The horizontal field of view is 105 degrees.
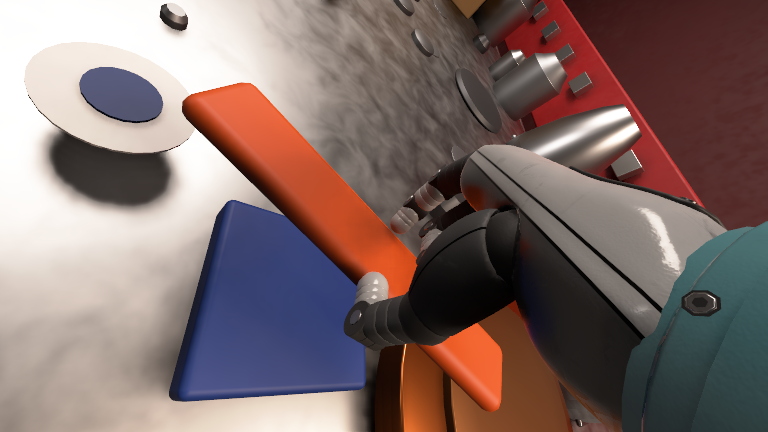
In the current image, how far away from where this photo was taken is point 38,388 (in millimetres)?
158

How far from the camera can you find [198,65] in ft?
1.00

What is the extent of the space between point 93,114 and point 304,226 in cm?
16.5

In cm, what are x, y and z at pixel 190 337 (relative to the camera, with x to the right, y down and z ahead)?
(-12.3, 7.7, 18.8)

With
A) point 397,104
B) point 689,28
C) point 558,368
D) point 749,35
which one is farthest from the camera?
point 689,28

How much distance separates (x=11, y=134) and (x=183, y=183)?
9.5 centimetres

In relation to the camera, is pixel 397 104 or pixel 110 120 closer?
pixel 110 120

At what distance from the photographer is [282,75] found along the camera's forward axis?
1.255 ft

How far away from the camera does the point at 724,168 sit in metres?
1.28

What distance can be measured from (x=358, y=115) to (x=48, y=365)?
411mm

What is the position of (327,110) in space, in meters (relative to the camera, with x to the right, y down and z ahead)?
(-0.080, -0.149, 0.416)

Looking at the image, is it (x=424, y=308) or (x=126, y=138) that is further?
(x=126, y=138)

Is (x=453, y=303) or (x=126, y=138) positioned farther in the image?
(x=126, y=138)

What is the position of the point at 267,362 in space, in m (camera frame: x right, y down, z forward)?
(-0.081, 0.102, 0.206)

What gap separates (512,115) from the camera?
3.801 feet

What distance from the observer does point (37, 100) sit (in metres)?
0.17

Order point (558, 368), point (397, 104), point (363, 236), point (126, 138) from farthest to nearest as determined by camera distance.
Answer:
point (397, 104)
point (126, 138)
point (363, 236)
point (558, 368)

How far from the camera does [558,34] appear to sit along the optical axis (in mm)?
1466

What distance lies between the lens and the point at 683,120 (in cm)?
146.5

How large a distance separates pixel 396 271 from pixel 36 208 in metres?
0.23

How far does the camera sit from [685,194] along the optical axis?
85.1 cm

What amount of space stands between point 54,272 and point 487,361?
0.28 metres

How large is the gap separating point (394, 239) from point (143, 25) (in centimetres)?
31.9
